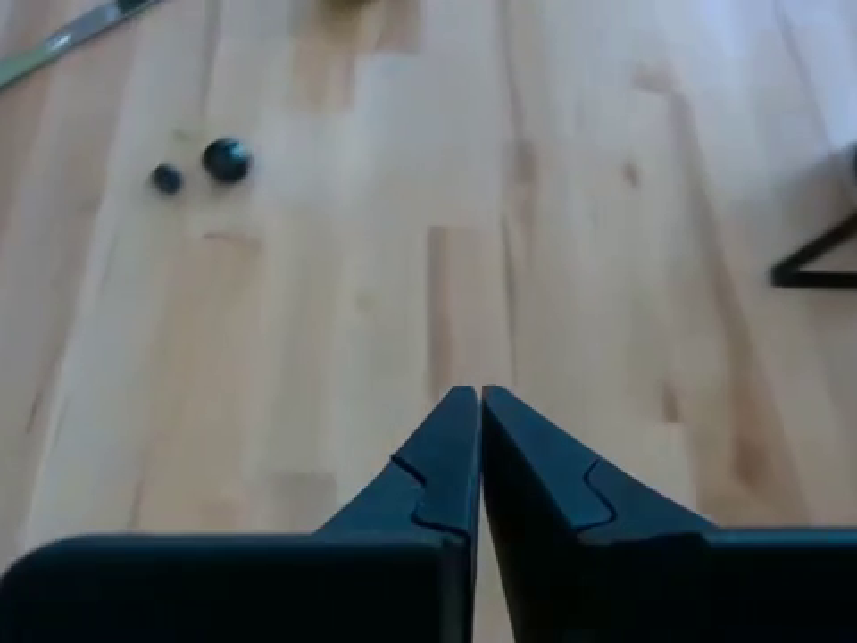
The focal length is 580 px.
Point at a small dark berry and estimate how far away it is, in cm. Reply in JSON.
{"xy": [227, 159], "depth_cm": 30.9}
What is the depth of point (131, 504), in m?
0.258
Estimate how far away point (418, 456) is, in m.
0.077
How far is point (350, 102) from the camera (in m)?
0.355
